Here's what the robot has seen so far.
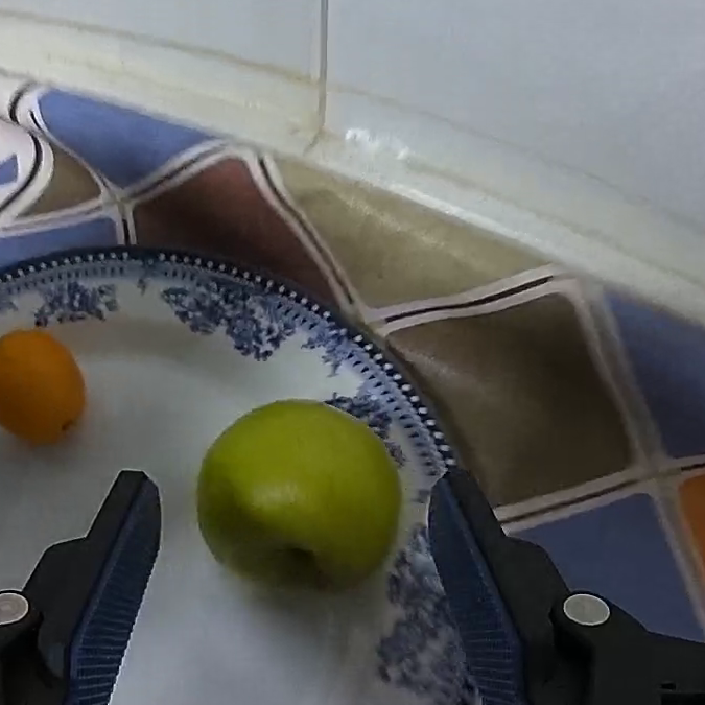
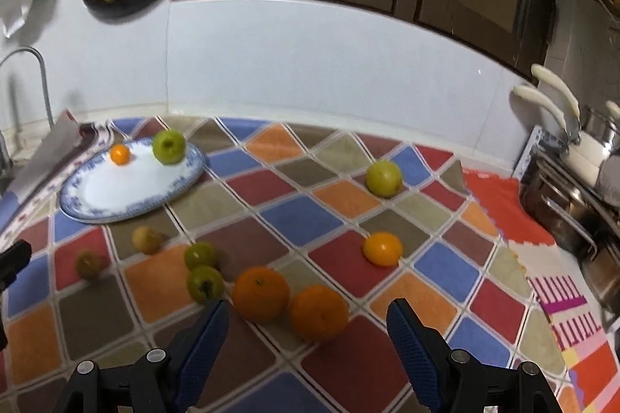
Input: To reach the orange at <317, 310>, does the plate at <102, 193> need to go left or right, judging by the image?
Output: right
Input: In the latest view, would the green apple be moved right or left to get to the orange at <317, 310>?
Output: right
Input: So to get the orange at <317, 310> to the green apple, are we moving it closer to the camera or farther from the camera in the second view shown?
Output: farther
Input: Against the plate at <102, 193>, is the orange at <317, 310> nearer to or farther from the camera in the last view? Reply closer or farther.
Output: closer
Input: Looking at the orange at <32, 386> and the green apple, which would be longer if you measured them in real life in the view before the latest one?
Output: green apple
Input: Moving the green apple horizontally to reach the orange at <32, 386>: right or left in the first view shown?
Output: left
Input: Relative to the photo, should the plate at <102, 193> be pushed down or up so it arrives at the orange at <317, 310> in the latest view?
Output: down
